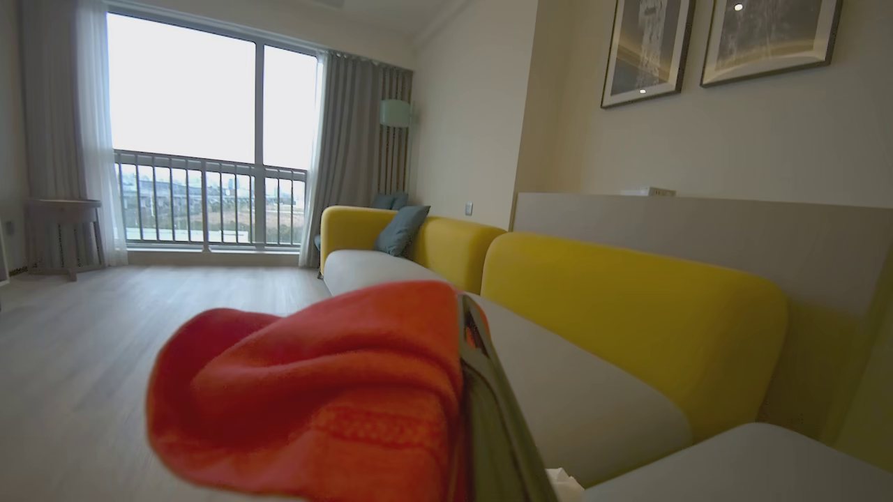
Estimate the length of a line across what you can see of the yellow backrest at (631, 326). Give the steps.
Actual size ≈ 102.1 cm
Edges: (483, 277), (770, 373)
Apparent size = sqrt((770 - 483)^2 + (373 - 277)^2) = 303 px
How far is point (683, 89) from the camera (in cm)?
140.6
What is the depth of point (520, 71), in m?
1.981
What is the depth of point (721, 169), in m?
1.272
